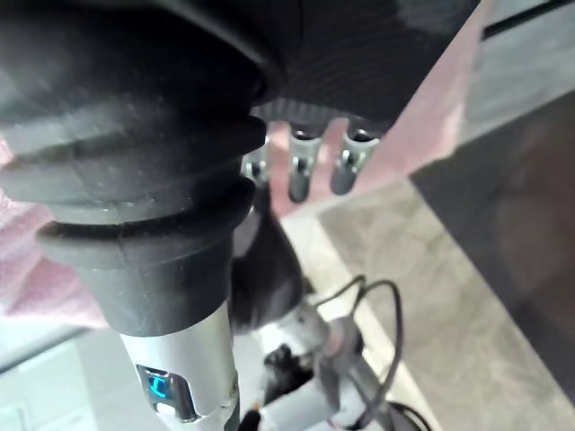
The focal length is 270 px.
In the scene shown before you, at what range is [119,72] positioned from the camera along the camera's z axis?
3.8 centimetres

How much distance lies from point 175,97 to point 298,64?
1.29 inches

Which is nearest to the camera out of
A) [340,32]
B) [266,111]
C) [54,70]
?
[54,70]

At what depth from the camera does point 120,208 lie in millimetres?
52

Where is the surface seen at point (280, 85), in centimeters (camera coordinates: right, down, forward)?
(0.0, -3.3, 6.5)

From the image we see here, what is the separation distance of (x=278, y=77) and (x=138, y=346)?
0.261 ft

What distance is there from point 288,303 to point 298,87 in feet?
0.585

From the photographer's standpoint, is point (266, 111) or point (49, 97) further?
point (266, 111)

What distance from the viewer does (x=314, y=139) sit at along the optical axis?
13.4 cm

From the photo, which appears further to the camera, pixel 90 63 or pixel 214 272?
pixel 214 272

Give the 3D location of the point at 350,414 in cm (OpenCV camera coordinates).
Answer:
(5.9, 15.9, 22.8)

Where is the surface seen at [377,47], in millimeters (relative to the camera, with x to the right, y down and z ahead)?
(22, -41, 62)

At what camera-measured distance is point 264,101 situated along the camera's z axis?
0.071 meters

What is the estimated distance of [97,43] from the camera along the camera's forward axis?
1.37 inches

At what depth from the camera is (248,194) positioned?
7.0cm

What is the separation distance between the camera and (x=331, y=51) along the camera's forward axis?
6.0 cm

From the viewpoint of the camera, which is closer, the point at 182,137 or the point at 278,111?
the point at 182,137

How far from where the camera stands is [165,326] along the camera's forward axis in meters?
0.073

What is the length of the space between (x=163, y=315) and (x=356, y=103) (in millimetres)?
82

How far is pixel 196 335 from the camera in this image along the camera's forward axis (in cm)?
7.9

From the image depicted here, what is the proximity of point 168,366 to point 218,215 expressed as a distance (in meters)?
0.052

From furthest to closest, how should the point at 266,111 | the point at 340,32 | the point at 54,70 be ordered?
1. the point at 266,111
2. the point at 340,32
3. the point at 54,70

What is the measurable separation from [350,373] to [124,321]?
0.206 metres
